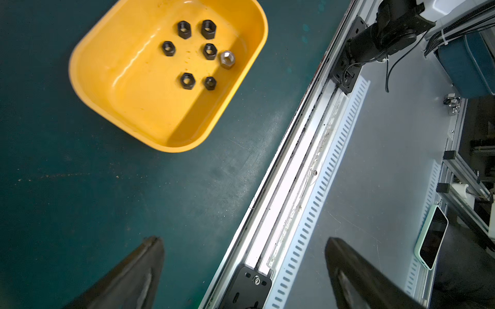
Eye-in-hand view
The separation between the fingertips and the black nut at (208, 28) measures 31.4 centimetres.
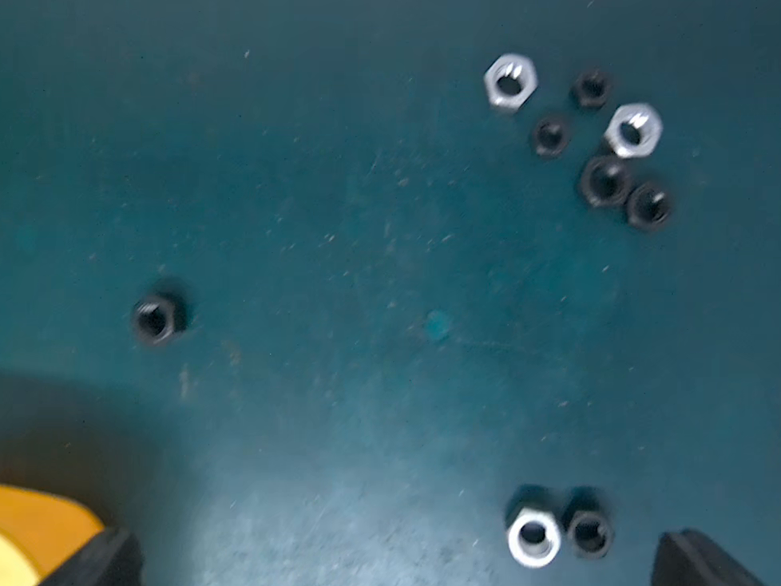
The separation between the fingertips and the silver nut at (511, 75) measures 25.0 centimetres.
